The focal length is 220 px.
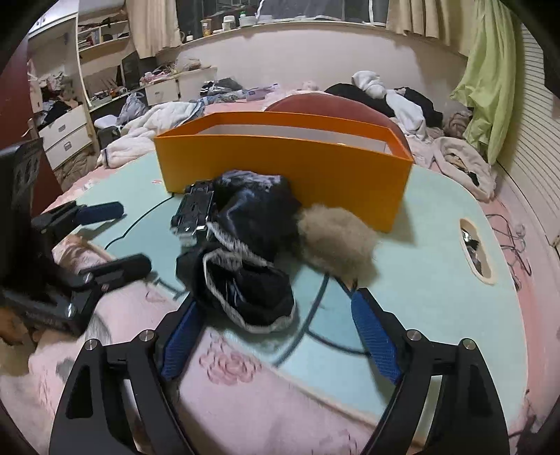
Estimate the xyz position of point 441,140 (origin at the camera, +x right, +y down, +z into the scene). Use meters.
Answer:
(0.667, -0.396, 0.634)

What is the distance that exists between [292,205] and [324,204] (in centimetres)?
3.5

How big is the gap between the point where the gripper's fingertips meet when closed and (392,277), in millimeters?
82

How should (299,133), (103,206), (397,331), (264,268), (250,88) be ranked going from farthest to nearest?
(250,88)
(299,133)
(103,206)
(264,268)
(397,331)

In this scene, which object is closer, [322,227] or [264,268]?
[264,268]

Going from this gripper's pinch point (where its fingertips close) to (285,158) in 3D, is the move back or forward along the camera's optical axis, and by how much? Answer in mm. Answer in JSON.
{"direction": "forward", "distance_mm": 32}

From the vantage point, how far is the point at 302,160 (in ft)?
0.517

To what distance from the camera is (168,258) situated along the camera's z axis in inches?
6.00

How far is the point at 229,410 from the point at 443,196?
32.6cm

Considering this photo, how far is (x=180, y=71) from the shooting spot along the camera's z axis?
1123mm

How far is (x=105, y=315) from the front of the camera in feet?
0.284

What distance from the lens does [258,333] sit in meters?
0.112

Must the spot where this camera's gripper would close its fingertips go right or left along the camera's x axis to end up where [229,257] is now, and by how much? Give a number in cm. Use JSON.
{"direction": "left", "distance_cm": 2.6}

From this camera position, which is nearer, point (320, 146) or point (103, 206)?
point (320, 146)

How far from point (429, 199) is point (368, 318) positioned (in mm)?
219

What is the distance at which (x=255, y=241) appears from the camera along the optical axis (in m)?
0.120

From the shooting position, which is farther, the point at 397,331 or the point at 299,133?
the point at 299,133

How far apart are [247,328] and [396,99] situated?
1.149m

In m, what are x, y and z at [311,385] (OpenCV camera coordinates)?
(0.016, 0.075, 0.089)

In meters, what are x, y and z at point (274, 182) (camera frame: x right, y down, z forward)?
(-0.004, -0.039, 0.153)

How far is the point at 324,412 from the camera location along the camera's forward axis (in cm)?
7.1

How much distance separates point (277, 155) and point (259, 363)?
143 millimetres

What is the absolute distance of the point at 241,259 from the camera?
0.355 feet

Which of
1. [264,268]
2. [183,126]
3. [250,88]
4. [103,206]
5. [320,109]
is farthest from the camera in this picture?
[250,88]

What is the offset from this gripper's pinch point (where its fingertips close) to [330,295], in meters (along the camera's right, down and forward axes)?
(0.032, 0.001, 0.003)

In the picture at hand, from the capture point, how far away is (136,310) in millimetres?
96

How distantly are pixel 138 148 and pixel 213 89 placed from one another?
85.8cm
